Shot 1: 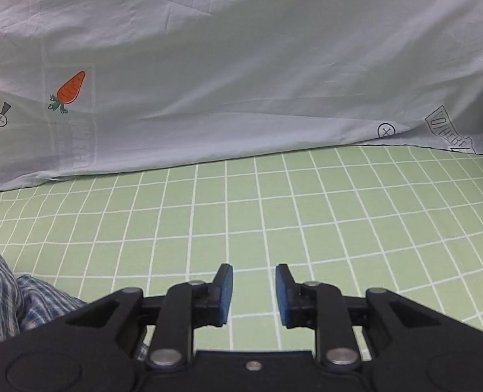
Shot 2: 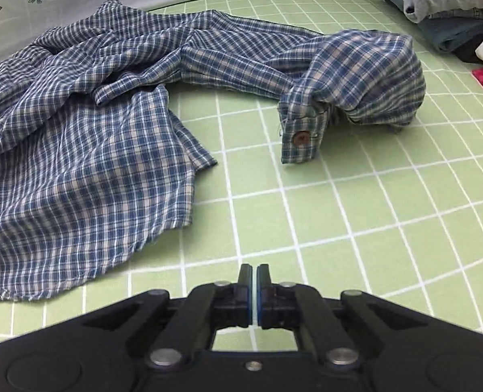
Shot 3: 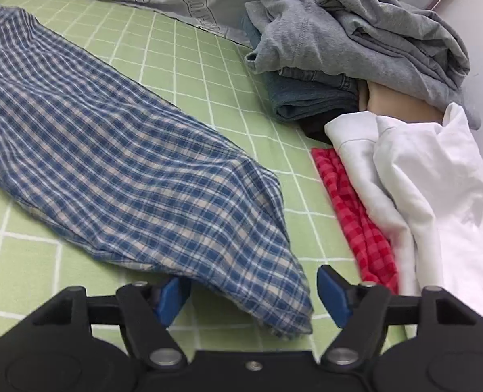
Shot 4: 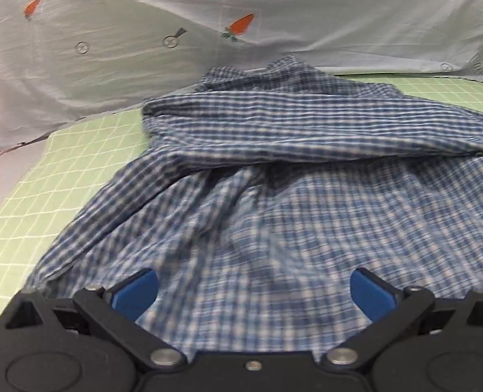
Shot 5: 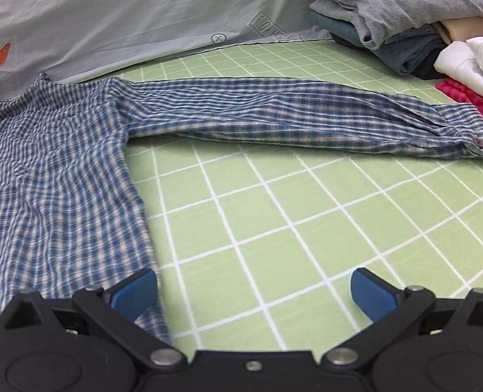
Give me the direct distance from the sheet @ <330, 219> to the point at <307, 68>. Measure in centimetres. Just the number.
29.8

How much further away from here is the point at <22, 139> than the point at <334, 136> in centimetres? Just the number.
11.0

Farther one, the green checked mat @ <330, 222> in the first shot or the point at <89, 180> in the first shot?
point at <89, 180> in the first shot

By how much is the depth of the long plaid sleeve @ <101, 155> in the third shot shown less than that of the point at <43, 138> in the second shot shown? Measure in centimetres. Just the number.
9.1

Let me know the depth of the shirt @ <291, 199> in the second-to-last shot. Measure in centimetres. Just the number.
25.6

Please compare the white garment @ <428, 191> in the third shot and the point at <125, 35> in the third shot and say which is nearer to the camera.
white garment @ <428, 191> in the third shot

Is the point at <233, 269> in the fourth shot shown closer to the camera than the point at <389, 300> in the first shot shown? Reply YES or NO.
NO

